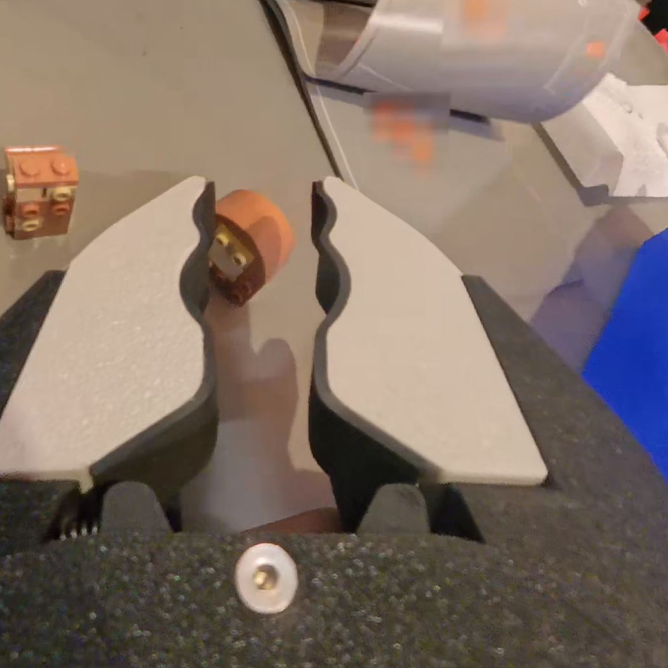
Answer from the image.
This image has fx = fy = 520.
Is pixel (629, 118) nearer to the camera than pixel (527, 464), or the other way round?

pixel (527, 464)

I'm trying to figure out how much farther back pixel (631, 184) is than pixel (309, 595). Any idea?

26.0 cm

Give me the depth of pixel (500, 444).

7.4 cm

what is distance of pixel (15, 333) to the camera

7.6 cm

How far from the camera would you say pixel (518, 462) is?

7.3 cm

